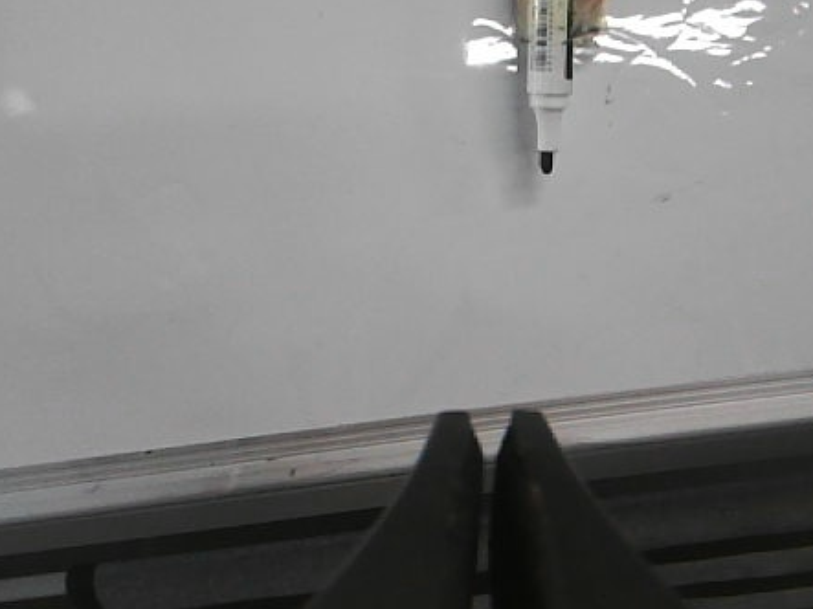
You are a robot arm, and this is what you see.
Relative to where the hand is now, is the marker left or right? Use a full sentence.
Relative to the gripper, the marker is on the right.

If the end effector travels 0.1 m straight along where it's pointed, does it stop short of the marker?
Yes

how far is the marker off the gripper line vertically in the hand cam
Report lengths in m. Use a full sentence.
In the gripper's frame, the marker sits relative to its pointing line, up or down, at 0.024 m up.

